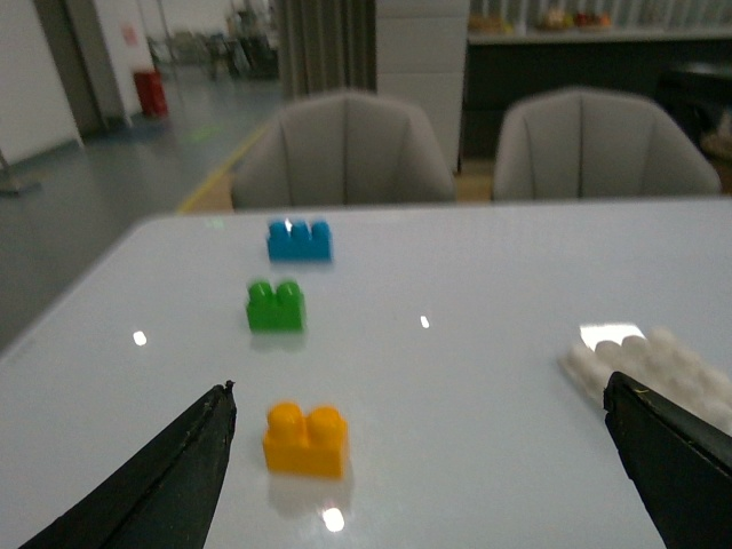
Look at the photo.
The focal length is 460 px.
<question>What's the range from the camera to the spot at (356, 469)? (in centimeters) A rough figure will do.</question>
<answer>38 cm.</answer>
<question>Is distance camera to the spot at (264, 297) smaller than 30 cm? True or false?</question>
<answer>False.</answer>
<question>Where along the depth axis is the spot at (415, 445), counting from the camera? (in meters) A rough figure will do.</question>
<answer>0.40 m.</answer>
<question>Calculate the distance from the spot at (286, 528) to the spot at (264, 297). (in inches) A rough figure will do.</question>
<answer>10 in.</answer>
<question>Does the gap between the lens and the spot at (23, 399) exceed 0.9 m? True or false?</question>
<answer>False.</answer>
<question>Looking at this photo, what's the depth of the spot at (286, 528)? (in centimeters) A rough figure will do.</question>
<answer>34 cm.</answer>
